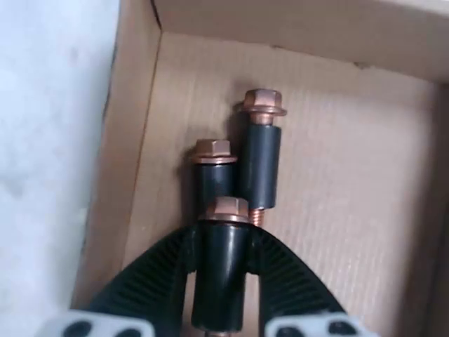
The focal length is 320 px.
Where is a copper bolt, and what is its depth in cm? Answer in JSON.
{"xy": [262, 103], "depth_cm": 13.6}
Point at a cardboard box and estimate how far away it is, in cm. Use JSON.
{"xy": [363, 191], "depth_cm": 15.6}
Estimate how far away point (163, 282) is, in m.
0.090
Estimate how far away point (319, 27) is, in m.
0.129
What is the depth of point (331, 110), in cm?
15.2
